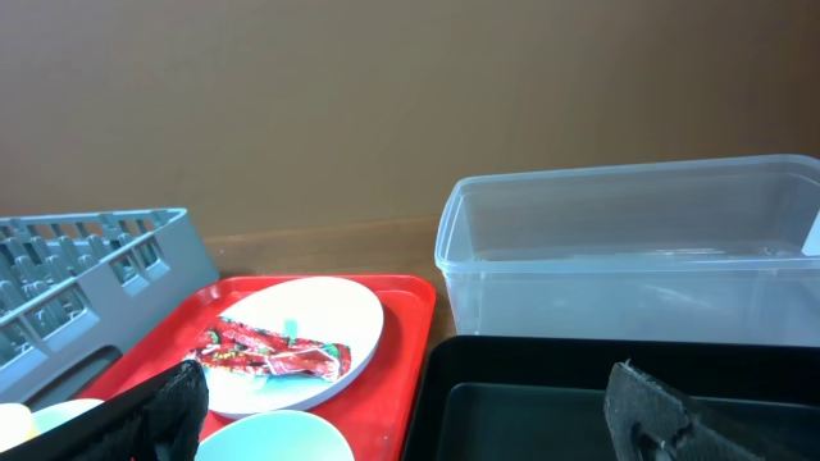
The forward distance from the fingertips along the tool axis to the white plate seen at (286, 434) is 11.3 cm.
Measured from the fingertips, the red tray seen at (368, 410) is 24.6 cm away.
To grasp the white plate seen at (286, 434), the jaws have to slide left.
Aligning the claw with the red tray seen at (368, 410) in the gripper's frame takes 3.0 cm left and 18.6 cm down.
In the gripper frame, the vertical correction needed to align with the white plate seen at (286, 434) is 15.7 cm down.
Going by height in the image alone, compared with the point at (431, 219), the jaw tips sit lower.
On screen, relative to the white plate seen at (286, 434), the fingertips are higher.
